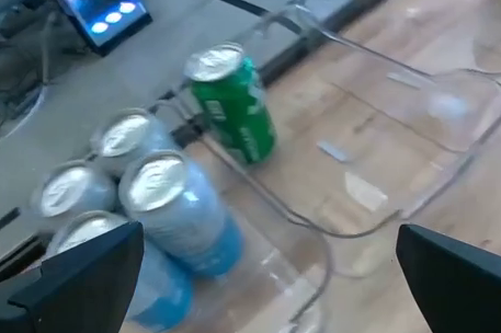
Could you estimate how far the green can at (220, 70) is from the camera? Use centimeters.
32.4
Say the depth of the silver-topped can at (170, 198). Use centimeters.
25.3
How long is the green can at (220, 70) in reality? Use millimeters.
130
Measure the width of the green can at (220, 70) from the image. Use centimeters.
6.4
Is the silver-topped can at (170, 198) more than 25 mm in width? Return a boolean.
true
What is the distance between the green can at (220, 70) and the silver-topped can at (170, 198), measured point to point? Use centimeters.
13.8
